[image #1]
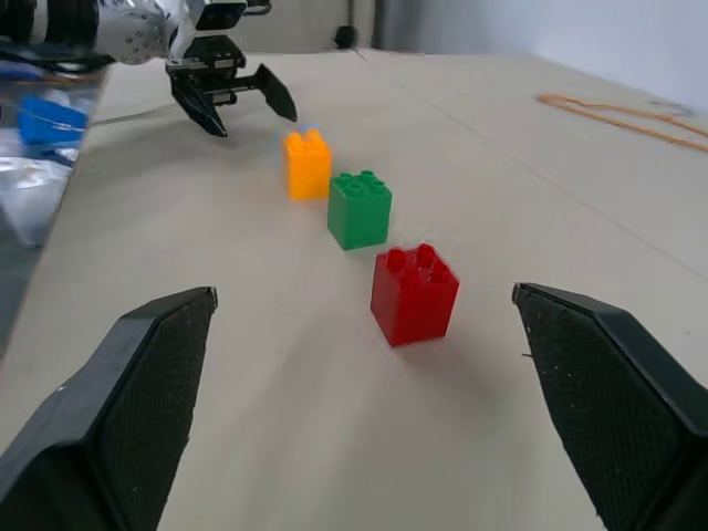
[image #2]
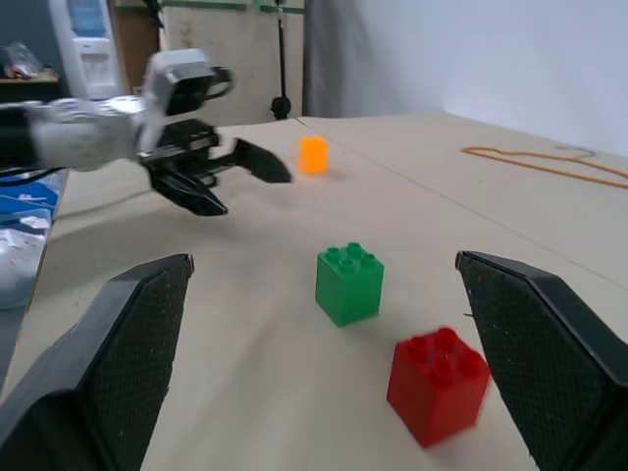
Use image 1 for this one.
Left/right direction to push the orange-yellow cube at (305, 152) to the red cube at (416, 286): right.
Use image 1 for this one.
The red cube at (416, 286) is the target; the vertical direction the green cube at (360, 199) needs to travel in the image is down.
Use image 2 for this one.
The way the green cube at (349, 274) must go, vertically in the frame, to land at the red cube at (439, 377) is down.
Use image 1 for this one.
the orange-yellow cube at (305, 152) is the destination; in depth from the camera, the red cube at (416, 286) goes farther
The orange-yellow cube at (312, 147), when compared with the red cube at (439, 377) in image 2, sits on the left.
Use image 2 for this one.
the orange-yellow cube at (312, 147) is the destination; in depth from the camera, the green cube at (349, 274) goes farther
